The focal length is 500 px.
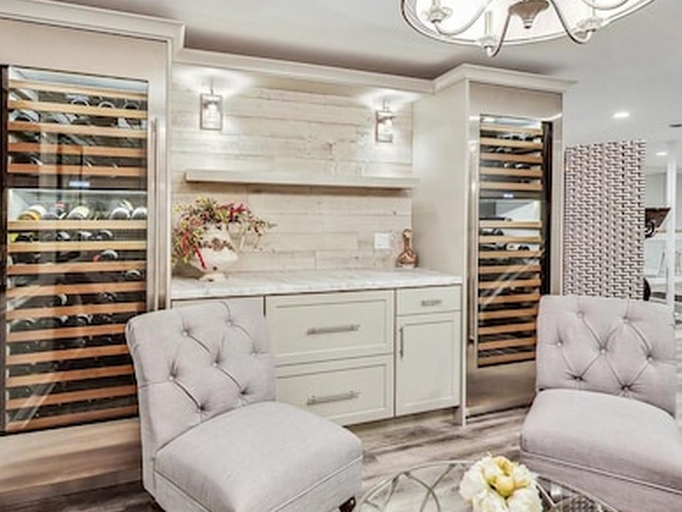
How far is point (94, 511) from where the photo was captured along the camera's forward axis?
231 cm

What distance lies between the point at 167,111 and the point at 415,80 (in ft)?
5.44

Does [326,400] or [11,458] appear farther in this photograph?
[326,400]

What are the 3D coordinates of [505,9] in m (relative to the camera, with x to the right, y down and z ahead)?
(0.60, -0.91, 1.77)

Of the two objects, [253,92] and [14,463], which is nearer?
[14,463]

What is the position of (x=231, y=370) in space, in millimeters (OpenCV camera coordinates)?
(-471, 487, 2162)

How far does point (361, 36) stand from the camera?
274cm

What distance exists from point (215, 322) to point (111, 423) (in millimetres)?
790

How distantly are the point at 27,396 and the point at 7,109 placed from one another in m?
1.29

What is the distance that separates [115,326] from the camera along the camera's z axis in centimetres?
241

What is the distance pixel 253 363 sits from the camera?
2234mm

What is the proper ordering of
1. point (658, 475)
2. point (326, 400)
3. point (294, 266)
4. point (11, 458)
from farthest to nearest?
point (294, 266)
point (326, 400)
point (11, 458)
point (658, 475)

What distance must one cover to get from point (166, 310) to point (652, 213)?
658 cm

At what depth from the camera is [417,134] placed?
3607 millimetres

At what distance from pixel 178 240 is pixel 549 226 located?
7.89ft

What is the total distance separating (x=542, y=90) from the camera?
10.7 ft

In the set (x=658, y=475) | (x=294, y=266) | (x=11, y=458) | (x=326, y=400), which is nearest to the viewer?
(x=658, y=475)

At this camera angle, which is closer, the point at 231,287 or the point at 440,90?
the point at 231,287

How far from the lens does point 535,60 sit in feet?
10.2

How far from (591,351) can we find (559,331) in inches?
6.4

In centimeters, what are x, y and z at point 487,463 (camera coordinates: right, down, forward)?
(39, 55, 133)

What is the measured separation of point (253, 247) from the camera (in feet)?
10.6

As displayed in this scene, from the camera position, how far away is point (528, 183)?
10.8 feet
